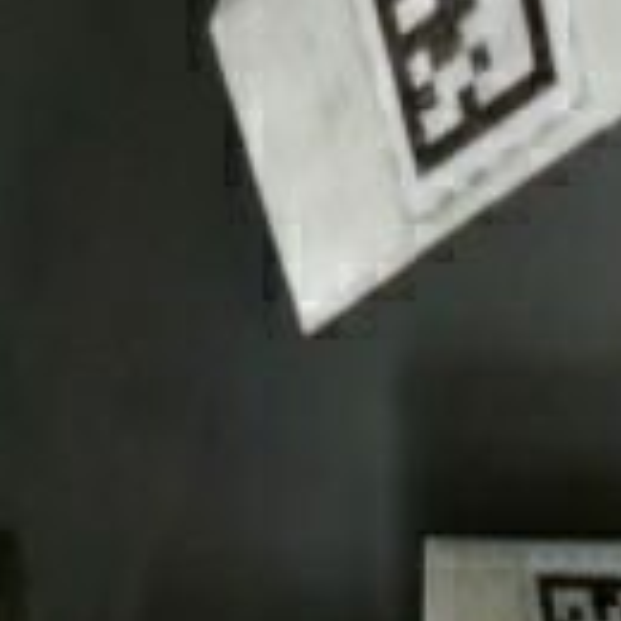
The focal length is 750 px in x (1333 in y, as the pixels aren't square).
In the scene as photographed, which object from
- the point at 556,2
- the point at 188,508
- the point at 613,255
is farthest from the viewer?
the point at 188,508

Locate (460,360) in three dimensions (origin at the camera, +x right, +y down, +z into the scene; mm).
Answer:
(29, 5, 147)

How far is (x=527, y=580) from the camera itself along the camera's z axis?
0.495 feet

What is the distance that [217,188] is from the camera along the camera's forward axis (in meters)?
0.141

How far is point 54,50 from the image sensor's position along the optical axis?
0.443 feet

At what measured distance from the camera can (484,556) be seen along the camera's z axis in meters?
0.155

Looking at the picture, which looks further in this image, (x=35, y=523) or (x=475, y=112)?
(x=35, y=523)

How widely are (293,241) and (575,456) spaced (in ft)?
0.240

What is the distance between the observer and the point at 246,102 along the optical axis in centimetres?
10.3

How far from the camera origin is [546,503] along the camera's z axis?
15.5 cm

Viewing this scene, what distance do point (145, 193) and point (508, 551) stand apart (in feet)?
0.272

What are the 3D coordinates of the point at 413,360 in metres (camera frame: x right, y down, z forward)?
(0.020, 0.005, 0.148)

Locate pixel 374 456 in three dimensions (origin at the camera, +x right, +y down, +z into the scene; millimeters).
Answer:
(13, 17, 155)

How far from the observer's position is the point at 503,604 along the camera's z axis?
0.148 metres

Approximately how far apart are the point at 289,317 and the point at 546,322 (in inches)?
1.94

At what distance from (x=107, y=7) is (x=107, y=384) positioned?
45 millimetres

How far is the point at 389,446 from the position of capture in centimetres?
15.4

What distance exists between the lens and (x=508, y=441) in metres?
0.152

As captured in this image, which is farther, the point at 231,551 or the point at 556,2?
the point at 231,551

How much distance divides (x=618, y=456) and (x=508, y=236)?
36 mm

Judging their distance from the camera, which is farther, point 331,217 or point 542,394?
point 542,394

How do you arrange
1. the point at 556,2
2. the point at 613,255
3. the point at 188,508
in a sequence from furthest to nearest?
the point at 188,508
the point at 613,255
the point at 556,2

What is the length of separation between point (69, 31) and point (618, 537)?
0.121m
